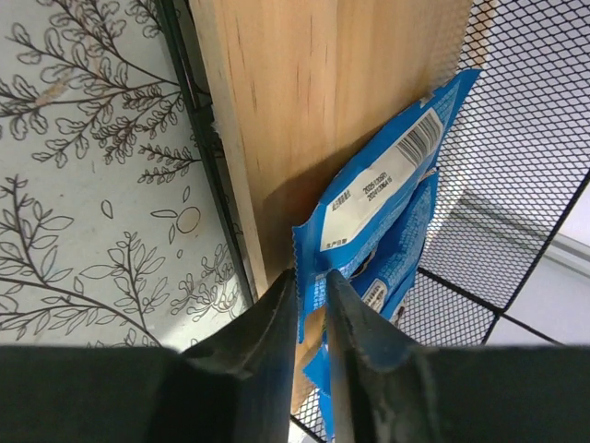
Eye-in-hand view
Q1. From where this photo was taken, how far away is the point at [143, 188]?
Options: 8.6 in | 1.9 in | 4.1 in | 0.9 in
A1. 4.1 in

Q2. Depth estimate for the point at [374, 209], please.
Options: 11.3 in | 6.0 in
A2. 6.0 in

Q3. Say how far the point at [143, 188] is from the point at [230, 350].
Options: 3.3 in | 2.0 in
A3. 2.0 in

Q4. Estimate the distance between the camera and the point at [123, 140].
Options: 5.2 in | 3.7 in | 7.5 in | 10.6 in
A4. 3.7 in

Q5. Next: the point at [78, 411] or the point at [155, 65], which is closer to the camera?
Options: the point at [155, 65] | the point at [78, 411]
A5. the point at [78, 411]

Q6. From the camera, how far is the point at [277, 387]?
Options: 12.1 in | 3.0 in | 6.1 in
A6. 3.0 in

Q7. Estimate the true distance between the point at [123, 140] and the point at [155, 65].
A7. 0.7 in

